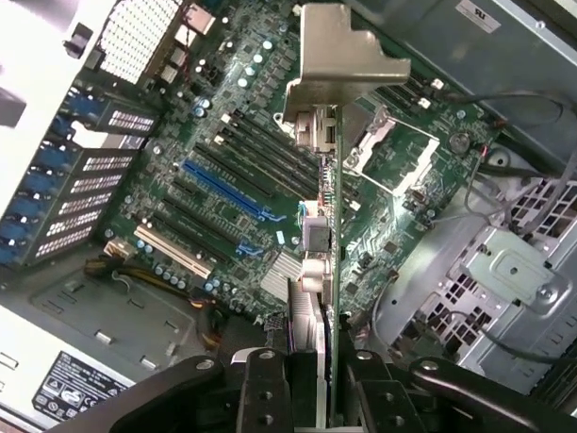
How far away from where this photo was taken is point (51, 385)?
0.25 metres

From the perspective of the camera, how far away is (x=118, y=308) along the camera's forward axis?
31.2 centimetres

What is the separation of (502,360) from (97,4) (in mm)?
400

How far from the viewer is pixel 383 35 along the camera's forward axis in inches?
13.80

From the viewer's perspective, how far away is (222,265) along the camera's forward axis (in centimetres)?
38.6

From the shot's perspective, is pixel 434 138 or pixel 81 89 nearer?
pixel 81 89

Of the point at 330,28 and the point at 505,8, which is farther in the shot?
the point at 505,8

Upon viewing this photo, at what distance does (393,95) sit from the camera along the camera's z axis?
35.6 cm

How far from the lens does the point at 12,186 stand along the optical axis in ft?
0.73

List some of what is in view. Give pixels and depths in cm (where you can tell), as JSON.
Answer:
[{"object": "motherboard", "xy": [221, 131], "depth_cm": 34.9}, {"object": "gpu", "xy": [322, 192]}, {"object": "silver bracket", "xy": [338, 60], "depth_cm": 8.4}]

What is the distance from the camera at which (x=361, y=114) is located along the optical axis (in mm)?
360

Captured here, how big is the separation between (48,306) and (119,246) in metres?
0.10

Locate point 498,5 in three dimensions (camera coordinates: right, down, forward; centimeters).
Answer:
(12.0, -12.1, 21.3)

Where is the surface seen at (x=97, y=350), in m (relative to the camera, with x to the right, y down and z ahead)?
(-0.135, 0.095, 0.258)

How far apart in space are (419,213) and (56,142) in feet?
1.06

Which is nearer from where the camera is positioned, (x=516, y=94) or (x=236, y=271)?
(x=516, y=94)

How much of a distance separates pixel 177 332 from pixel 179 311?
3.4 centimetres

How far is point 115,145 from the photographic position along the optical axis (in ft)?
1.01
